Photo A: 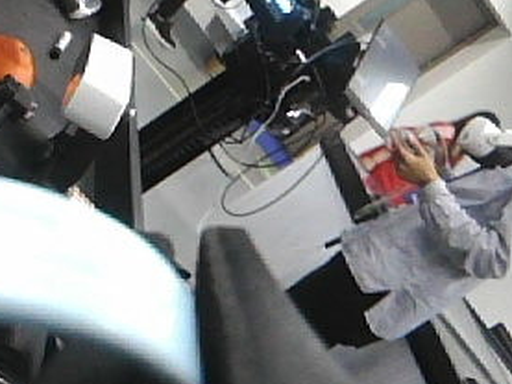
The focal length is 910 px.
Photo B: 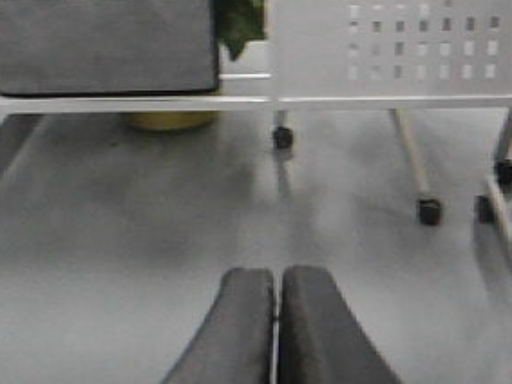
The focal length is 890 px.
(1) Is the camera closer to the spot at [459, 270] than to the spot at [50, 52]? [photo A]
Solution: no
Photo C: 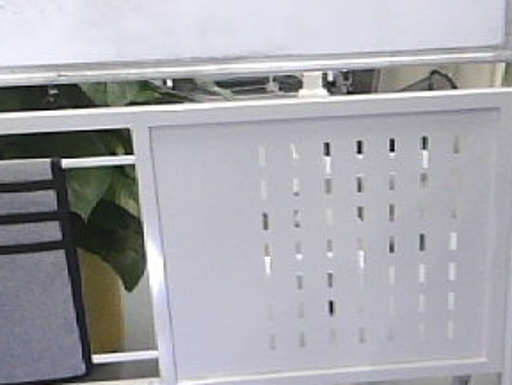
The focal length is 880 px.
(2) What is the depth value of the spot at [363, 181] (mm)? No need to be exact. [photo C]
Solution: 1077 millimeters
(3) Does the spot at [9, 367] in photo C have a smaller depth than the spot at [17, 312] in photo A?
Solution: no
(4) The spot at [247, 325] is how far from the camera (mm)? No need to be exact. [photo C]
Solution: 1139 millimeters
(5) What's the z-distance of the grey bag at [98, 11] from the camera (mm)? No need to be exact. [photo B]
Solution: 1501 millimeters
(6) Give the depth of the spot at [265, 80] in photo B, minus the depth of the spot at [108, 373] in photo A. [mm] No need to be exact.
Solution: 1550 millimeters
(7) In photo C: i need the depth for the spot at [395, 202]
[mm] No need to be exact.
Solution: 1088 millimeters
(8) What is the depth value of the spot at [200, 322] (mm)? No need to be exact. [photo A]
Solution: 109 millimeters
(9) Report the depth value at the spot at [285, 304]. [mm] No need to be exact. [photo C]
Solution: 1130 millimeters
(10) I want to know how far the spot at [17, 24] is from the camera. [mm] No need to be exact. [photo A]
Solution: 1459 millimeters
